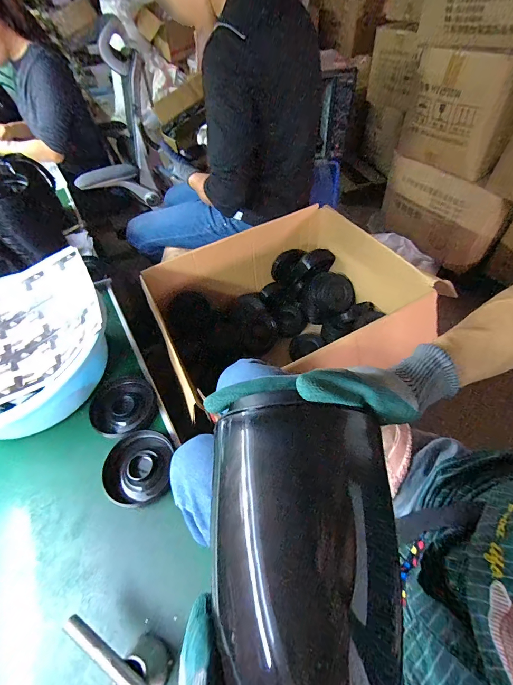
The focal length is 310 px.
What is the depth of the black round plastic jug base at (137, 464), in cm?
54.3
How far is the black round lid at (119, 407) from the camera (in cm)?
61.5
